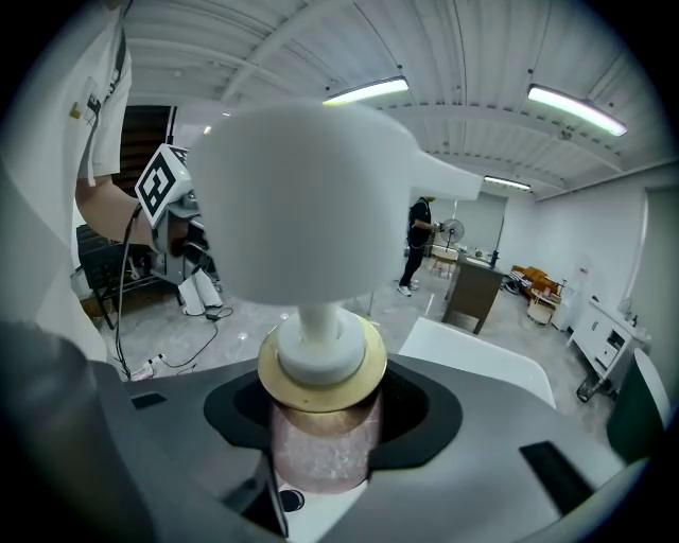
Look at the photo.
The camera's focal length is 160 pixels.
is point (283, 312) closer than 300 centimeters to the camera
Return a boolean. True
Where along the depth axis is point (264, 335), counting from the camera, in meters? Approximately 1.30 meters.
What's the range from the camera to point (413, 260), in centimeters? Close to 228 centimeters.
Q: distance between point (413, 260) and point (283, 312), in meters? Estimated: 1.93 meters.
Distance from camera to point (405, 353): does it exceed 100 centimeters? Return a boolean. False
